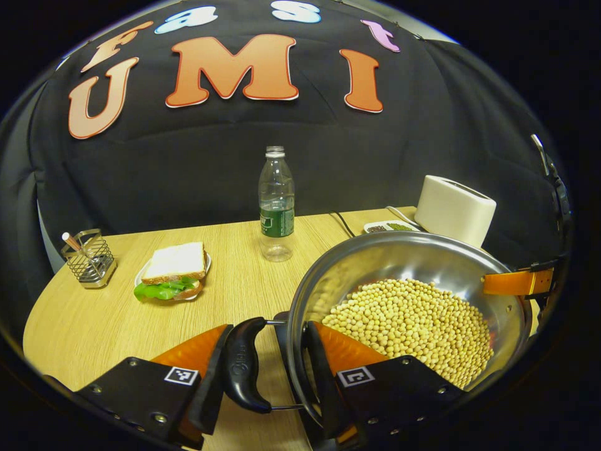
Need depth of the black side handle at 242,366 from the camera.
About 75 millimeters from the camera.

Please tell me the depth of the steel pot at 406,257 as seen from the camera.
About 216 millimeters from the camera.

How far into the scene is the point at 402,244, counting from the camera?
Around 209 millimeters.

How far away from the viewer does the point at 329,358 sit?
The depth is 80 millimeters.

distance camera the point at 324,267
I'd estimate 160 millimeters.

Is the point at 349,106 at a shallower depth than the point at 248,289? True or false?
false

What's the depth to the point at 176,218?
About 528 millimeters from the camera.

